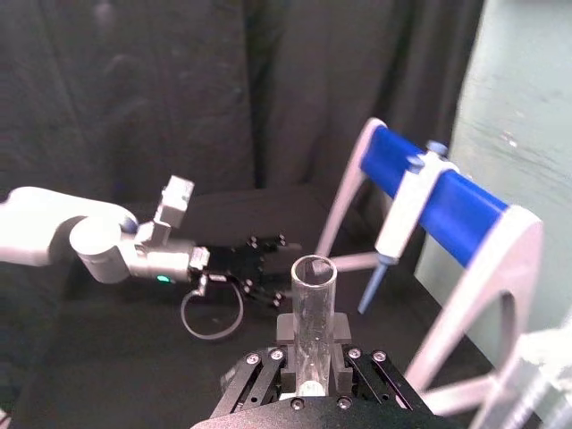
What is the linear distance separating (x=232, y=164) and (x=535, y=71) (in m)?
0.657

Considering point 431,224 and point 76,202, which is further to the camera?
point 76,202

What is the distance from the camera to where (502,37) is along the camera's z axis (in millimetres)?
721

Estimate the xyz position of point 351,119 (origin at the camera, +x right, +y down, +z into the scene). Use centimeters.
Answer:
(16.3, -23.6, 86.4)

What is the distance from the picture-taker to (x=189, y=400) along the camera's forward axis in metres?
0.432

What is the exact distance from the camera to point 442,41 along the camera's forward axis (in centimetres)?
75.9

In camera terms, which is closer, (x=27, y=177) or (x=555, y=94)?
(x=555, y=94)

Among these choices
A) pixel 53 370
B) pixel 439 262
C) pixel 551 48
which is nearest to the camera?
pixel 53 370

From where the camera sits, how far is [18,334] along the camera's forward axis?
1.043m

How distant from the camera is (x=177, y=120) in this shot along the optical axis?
78.8 cm

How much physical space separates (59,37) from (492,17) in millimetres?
878

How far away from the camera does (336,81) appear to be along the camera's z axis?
2.661 feet

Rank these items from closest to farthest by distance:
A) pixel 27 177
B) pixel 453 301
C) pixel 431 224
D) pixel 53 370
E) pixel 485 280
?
1. pixel 485 280
2. pixel 453 301
3. pixel 431 224
4. pixel 53 370
5. pixel 27 177

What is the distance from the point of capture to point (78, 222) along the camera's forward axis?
0.478m

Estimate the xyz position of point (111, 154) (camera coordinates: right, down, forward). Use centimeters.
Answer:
(-40.2, -14.1, 80.8)

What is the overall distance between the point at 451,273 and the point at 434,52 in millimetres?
549

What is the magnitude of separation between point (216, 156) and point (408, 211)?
56.5cm

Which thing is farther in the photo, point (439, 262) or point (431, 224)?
point (439, 262)

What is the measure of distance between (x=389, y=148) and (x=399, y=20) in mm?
445

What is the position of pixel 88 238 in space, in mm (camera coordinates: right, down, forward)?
(-248, 29, 442)

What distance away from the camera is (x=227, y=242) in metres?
0.714

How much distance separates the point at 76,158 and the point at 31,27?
26.7cm

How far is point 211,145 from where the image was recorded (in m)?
0.831
